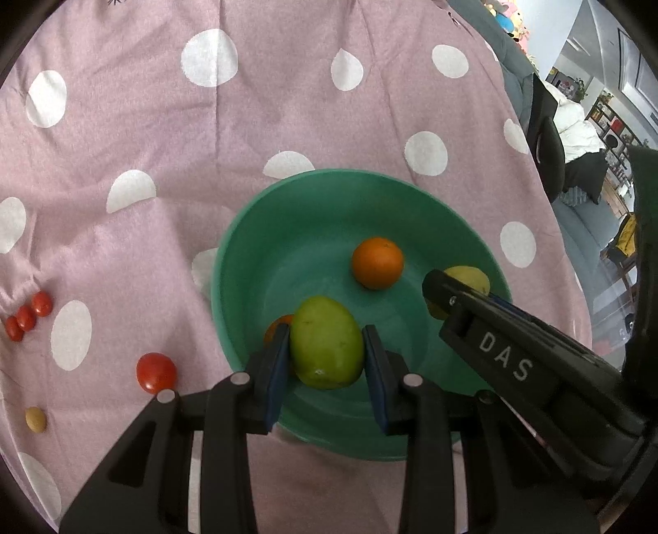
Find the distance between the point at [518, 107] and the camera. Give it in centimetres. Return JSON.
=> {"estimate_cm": 49.9}
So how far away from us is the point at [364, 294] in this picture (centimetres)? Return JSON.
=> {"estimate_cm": 22.2}
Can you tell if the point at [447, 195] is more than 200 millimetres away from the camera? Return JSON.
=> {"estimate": true}
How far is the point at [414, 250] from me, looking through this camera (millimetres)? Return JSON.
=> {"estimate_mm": 233}
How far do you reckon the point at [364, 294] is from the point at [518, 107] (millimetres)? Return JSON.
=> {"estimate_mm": 820}
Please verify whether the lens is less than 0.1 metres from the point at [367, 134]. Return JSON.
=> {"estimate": false}
